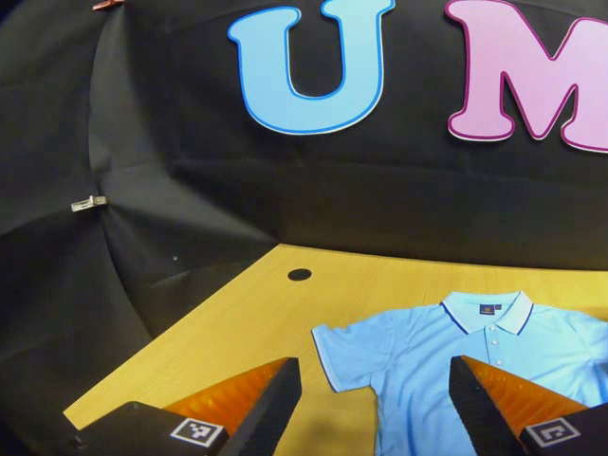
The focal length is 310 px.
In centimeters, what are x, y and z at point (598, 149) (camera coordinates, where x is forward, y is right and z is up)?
(31.1, 47.9, 15.7)

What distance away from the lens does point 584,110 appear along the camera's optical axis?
296mm

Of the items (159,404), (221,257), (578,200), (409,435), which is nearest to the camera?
(409,435)

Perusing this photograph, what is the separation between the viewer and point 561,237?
0.433 metres

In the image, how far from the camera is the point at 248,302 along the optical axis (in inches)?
22.39

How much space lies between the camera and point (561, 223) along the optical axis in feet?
1.385

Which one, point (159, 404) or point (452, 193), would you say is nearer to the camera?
point (159, 404)

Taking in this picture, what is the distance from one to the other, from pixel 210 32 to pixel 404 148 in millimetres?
529

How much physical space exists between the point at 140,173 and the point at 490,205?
2.688 ft

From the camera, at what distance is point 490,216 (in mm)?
489

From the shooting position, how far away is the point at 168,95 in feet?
2.110

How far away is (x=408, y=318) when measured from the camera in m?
0.477

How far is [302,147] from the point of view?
0.571 m

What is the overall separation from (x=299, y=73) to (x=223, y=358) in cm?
56.2

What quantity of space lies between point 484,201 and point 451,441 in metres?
0.452

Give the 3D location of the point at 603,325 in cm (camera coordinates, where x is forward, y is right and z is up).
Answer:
(28.6, 47.2, -19.2)

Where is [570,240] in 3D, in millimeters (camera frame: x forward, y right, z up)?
(425, 514, -30)

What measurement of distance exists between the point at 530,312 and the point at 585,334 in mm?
113

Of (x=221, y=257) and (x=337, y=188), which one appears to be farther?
(x=221, y=257)

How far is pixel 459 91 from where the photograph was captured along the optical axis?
394 millimetres

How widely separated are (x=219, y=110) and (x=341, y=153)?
0.971 ft

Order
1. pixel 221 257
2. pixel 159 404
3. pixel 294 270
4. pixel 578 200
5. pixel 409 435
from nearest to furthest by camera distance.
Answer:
pixel 409 435, pixel 159 404, pixel 578 200, pixel 294 270, pixel 221 257
